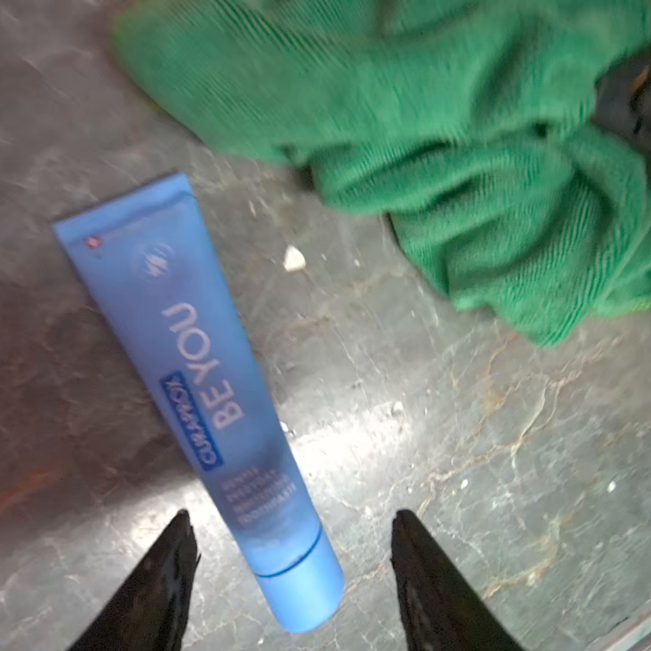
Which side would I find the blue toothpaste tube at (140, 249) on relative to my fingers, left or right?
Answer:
left
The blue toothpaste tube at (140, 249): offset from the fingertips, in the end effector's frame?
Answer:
left 51 mm / up 54 mm / forward 55 mm
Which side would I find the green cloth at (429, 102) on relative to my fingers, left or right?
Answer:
right
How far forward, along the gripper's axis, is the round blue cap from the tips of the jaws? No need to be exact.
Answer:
1 centimeter
